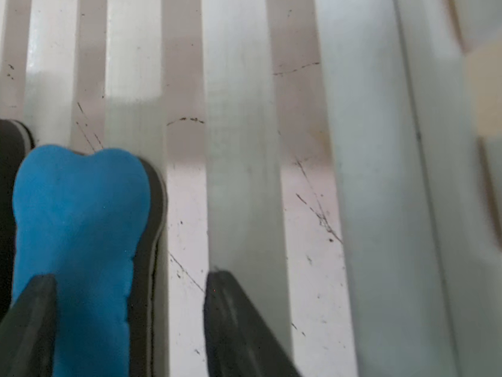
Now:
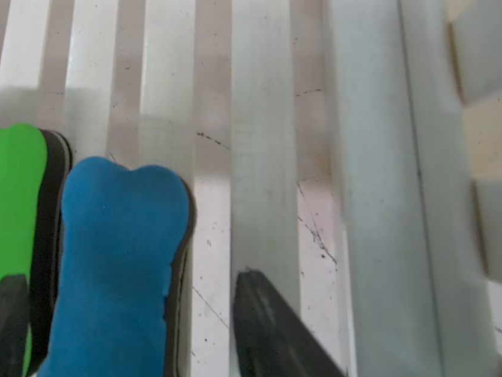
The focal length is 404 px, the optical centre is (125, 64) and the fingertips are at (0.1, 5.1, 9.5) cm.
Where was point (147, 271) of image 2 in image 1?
[107, 268]
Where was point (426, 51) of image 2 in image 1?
out of view
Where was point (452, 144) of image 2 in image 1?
[453, 97]
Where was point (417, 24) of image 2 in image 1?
out of view
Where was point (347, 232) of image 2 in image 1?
[339, 210]
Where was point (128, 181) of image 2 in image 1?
[83, 168]
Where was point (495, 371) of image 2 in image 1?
out of view
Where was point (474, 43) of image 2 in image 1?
out of view
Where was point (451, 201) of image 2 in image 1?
[456, 164]
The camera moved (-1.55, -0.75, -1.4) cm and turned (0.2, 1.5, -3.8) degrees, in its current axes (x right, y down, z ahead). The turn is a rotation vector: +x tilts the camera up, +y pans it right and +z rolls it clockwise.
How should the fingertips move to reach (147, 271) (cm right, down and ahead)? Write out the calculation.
Match in image 1: (107, 268)
Lens distortion: small
Without the rotation = (107, 268) rotated by (-0.2, -1.5, 3.8) degrees = (83, 268)
Shift in x = 83 − 147 = -64 px
Pixels from centre = 83 − 125 = -42 px
Depth = (focal length × move right − pixels from centre × move ahead) ÷ shift = (404 × (-1.55) − (-42) × (-1.4)) ÷ (-64) = (-626.2 − 58.8) ÷ (-64) = -685 ÷ (-64) = 10.7 cm
Right of the camera ≈ 0.6 cm
Down from the camera ≈ 5.1 cm
Offset = (right, down, depth) − fingertips = (0.6, 5.1, 10.7) − (0.1, 5.1, 9.5) = (0.5, 0.0, 1.2) cm
Between the fingers? maybe
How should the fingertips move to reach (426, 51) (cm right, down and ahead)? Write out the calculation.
Match in image 1: out of view, so can't triangulate
Depth ≈ 11.1 cm
Right of the camera = (x − centre x) × depth ÷ focal length = (426 − 125) × 11.1 ÷ 404 = 8.3 cm
Down from the camera = (y − centre y) × depth ÷ focal length = (51 − 64) × 11.1 ÷ 404 = -0.4 cm
Offset = (right, down, depth) − fingertips = (8.3, -0.4, 11.1) − (0.1, 5.1, 9.5) = (8.2, -5.5, 1.6) cm
Between the fingers? no
